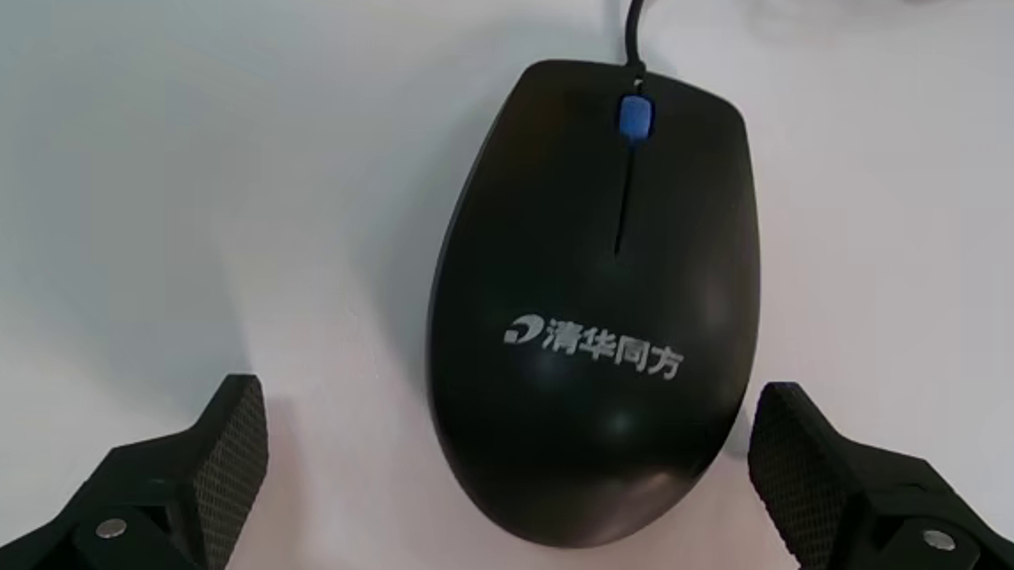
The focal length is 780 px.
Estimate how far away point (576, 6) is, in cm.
21.1
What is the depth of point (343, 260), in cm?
18.0
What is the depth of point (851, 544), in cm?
11.4
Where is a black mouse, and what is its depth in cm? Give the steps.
Pixel: (597, 286)
Edges: (433, 289), (756, 323)
Size in pixels = sqrt((756 - 433)^2 + (323 - 289)^2) = 325 px
Actual size ≈ 6.1 cm
Depth = focal length * actual size / size in pixels = 780 * 6.1 / 325 = 14.6 cm
